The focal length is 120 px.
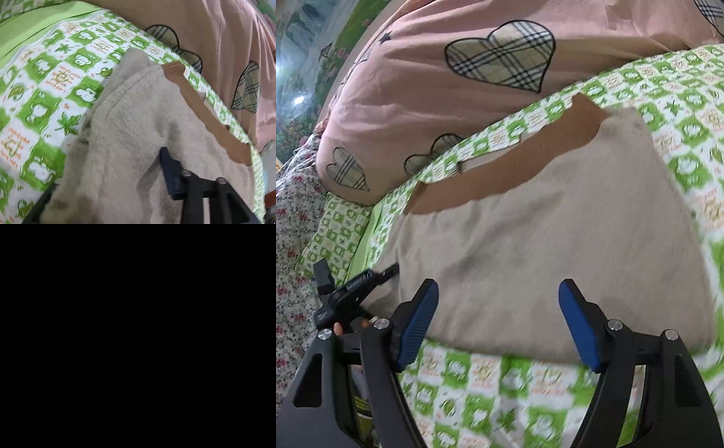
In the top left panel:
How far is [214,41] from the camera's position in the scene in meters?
0.234

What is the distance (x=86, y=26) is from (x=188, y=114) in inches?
9.55

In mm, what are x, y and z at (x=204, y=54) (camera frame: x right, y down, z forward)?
(180, -160, 273)

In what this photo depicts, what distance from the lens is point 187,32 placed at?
0.786ft

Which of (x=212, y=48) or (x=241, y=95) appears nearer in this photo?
(x=212, y=48)

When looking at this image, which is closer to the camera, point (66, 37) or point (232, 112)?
point (66, 37)

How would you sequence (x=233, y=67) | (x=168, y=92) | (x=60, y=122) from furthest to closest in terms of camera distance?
(x=233, y=67)
(x=168, y=92)
(x=60, y=122)

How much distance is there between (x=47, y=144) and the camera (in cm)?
8.3

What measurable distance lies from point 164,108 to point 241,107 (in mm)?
412

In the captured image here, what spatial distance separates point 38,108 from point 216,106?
15.27 inches

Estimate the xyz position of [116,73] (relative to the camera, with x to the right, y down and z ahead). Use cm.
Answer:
(-2.6, -4.9, 14.8)

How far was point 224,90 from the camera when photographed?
1.072 ft

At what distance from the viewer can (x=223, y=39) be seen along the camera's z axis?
22.2cm

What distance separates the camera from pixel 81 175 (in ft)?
0.253

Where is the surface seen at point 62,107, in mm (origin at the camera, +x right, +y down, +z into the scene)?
(-76, -6, 107)

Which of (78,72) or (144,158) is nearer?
(144,158)

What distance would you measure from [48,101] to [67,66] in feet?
0.179

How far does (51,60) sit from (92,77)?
64 millimetres

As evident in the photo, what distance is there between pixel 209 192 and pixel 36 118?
0.155 meters

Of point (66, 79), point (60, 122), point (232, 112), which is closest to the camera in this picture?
point (60, 122)

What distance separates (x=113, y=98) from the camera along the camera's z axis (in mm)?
117

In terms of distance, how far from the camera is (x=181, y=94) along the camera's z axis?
18.0 cm

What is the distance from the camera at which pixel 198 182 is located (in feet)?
0.208
